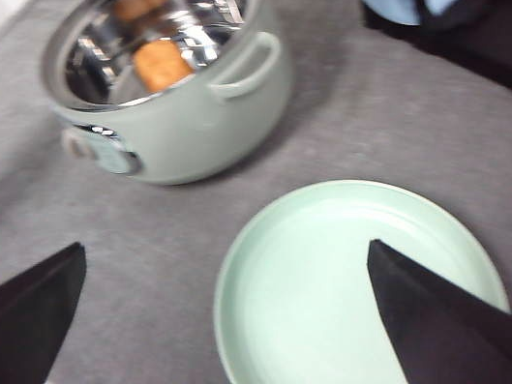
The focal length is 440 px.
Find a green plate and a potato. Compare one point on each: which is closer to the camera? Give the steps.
Green plate: pixel (359, 287), depth ≈ 33.1 cm
Potato: pixel (162, 63), depth ≈ 44.3 cm
Compare the depths: 33.1 < 44.3
Answer: green plate
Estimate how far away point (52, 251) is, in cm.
47.0
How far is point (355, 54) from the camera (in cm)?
49.2
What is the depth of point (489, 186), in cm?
35.3
